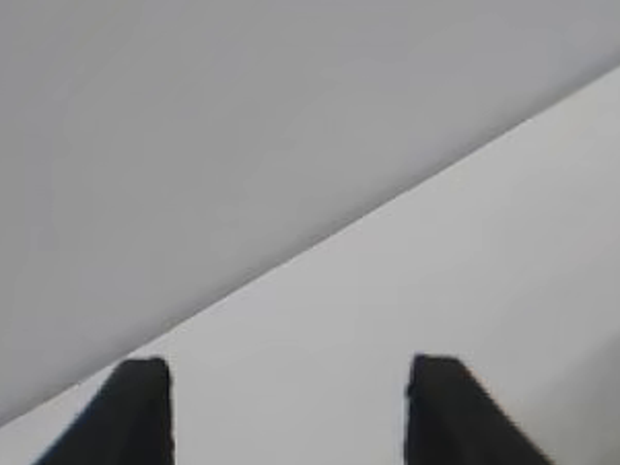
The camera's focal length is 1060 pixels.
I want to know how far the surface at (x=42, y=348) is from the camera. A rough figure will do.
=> Its depth is about 636 mm.
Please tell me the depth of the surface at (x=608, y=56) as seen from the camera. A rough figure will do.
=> Depth: 708 mm.
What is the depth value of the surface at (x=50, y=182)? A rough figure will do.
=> Roughly 582 mm.
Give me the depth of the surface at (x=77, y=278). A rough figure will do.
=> The camera is 621 mm from the surface at (x=77, y=278).
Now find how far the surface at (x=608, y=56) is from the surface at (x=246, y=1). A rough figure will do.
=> About 267 mm, straight-line.
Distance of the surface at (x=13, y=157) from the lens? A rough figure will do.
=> The surface at (x=13, y=157) sits about 565 mm away.
